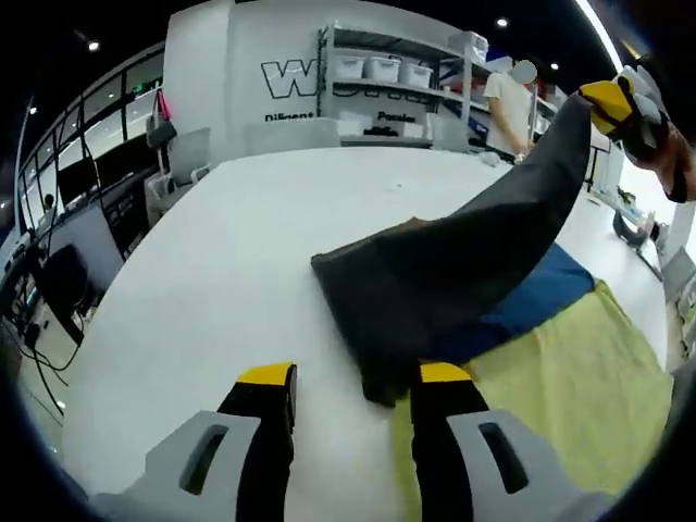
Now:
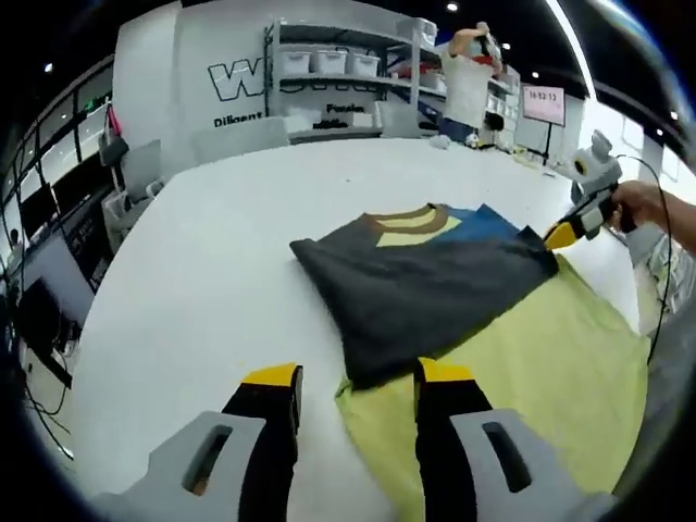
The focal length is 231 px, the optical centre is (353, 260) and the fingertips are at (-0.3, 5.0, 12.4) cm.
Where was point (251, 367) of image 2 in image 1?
[251, 363]
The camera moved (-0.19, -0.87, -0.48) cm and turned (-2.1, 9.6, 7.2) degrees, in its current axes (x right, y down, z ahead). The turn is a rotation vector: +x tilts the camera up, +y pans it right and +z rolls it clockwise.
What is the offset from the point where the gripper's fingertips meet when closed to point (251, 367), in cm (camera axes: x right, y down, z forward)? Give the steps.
Same point in image 1: (251, 363)
Lens distortion: too large to triangulate
Estimated depth ≈ 14.1 cm
Right of the camera ≈ -7.2 cm
Down from the camera ≈ 7.6 cm
Offset = (right, down, depth) − fingertips = (-7.2, 7.6, 14.1) − (-0.3, 5.0, 12.4) = (-6.9, 2.6, 1.7) cm
Is that point where the fingertips would close? no
